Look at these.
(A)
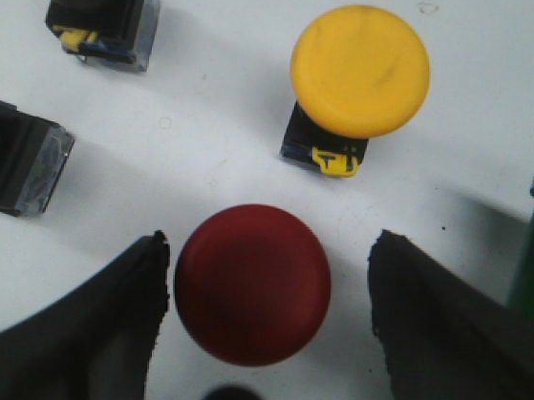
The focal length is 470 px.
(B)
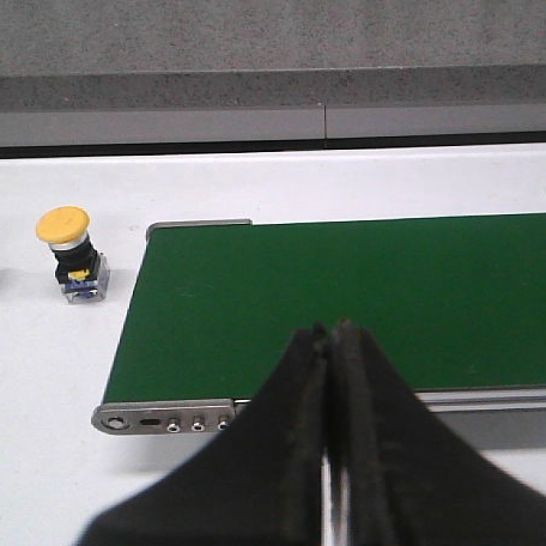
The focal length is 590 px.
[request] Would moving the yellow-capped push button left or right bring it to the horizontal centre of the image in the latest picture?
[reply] right
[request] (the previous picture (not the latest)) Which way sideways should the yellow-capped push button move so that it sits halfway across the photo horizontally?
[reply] left
